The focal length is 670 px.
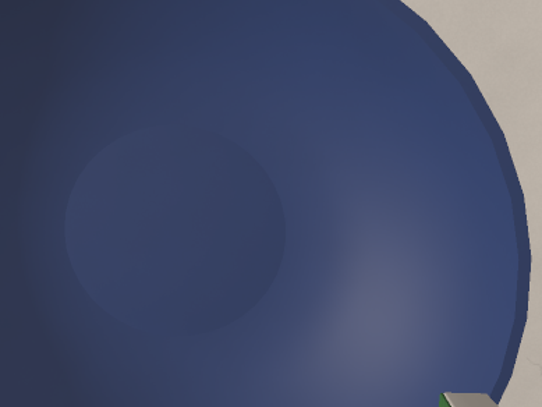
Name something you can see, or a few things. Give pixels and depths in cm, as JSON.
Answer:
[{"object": "bowl", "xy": [169, 246], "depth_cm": 21.9}]

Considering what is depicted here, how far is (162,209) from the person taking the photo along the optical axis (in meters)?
0.216

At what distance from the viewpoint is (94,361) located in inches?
8.82

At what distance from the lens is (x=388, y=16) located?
0.505 ft

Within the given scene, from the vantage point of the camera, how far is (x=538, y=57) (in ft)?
0.707

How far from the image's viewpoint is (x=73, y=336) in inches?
8.77

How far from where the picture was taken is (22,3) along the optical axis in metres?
0.164
